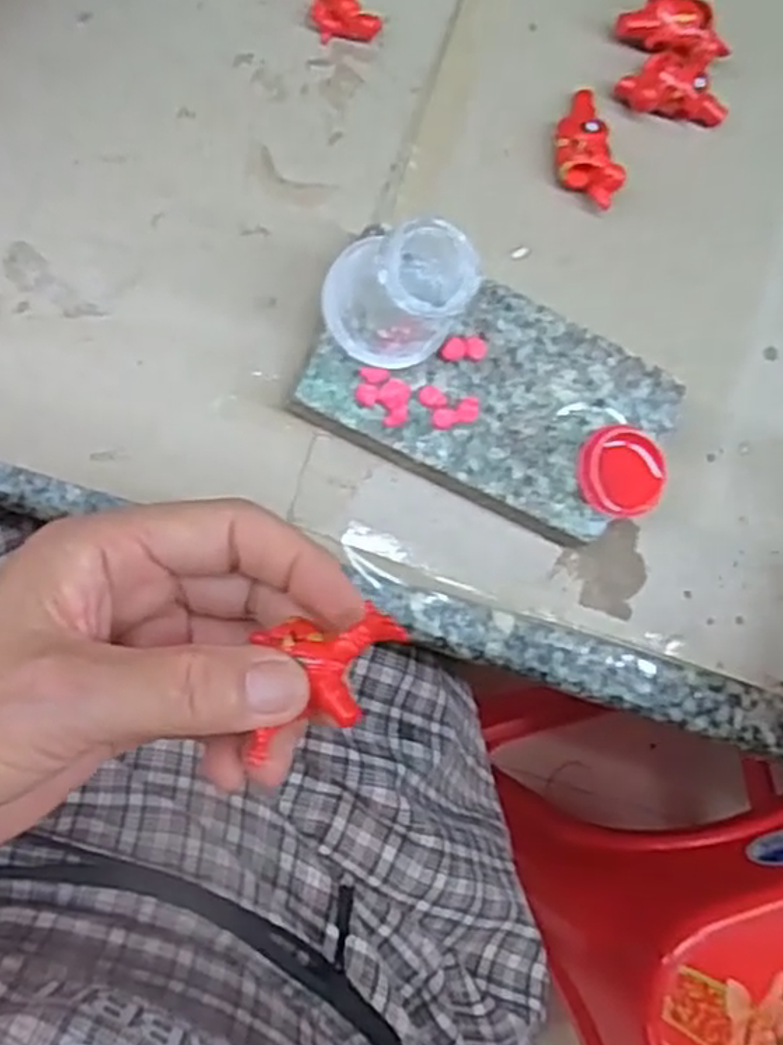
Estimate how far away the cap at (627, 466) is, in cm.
27.0
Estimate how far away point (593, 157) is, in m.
0.281
